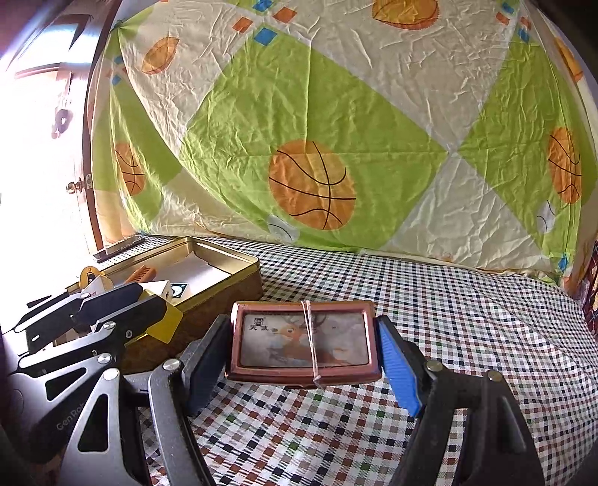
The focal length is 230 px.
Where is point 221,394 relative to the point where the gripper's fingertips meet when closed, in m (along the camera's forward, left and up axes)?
(0.034, 0.070, -0.082)

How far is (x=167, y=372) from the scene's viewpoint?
6.5cm

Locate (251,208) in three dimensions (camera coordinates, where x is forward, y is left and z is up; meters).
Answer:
(0.446, 0.101, 0.098)

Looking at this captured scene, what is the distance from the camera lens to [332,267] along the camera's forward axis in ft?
1.25

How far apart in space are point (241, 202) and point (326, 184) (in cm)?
17.9

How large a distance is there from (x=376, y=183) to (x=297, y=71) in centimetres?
24.0

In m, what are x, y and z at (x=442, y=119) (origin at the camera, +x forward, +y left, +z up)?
(0.268, -0.226, 0.222)

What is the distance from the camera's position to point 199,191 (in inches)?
18.32

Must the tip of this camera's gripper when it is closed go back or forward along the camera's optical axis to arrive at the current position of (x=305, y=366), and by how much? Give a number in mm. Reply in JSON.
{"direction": "back", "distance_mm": 36}

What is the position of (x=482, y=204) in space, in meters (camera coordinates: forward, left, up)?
(0.298, -0.312, 0.091)

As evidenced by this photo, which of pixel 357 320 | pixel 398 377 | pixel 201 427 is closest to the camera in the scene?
pixel 398 377

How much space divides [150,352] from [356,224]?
1.163 feet

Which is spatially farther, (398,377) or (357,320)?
(357,320)

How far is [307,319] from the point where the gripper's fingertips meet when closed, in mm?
23

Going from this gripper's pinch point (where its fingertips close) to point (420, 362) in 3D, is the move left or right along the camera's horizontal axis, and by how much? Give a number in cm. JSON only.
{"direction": "right", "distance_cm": 4.4}

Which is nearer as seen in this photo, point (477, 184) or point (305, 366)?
point (305, 366)

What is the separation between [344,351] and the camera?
0.10 metres

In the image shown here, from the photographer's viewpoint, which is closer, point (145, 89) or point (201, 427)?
point (201, 427)

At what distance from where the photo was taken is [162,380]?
6.0 centimetres

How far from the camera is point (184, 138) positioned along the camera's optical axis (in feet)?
1.31

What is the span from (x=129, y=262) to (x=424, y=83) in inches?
22.17

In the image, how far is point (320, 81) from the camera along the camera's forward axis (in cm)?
29.6

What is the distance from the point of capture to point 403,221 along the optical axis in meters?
0.36

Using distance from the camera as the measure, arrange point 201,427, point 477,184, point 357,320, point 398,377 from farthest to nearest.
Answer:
point 477,184 → point 201,427 → point 357,320 → point 398,377

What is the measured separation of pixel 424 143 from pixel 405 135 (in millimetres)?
35

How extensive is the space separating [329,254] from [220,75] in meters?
0.42

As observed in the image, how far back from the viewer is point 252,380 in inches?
3.57
